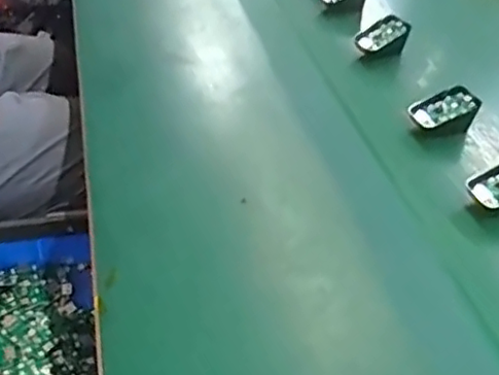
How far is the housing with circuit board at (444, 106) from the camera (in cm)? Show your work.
Edge pixels: (417, 126), (480, 100)
Real size ≈ 7.6 cm
Apparent size = √((480 − 417)² + (126 − 100)²) = 68 px
Focal length ≈ 640 px
Distance = focal length × real size / apparent size = 640 × 7.6 / 68 = 71.5 cm
